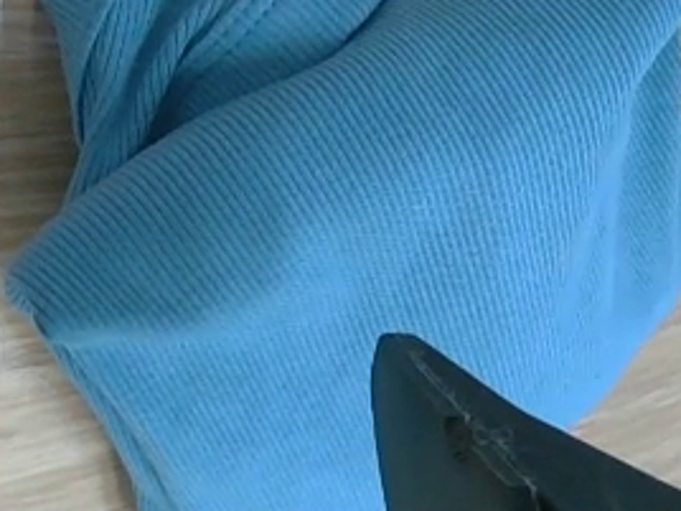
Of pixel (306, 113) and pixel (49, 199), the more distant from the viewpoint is pixel (49, 199).
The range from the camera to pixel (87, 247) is 15.9 cm.
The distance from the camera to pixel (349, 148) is 17.0 cm.
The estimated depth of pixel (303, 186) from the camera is 16.7 cm.
